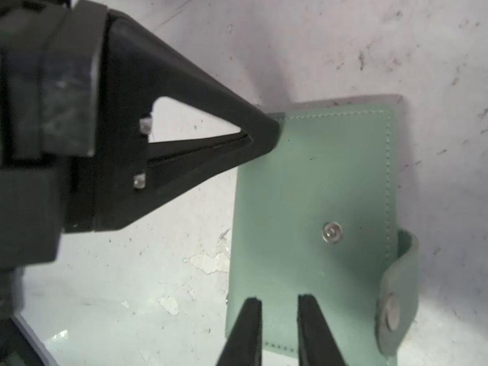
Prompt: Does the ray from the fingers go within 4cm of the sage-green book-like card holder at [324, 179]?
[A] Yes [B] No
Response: [A]

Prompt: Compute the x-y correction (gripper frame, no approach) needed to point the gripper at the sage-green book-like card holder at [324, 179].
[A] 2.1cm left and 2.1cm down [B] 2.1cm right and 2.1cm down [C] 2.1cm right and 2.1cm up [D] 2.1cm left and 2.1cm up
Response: [C]

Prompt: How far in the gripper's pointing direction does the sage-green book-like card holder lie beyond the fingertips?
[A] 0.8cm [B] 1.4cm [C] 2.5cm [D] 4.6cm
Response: [D]

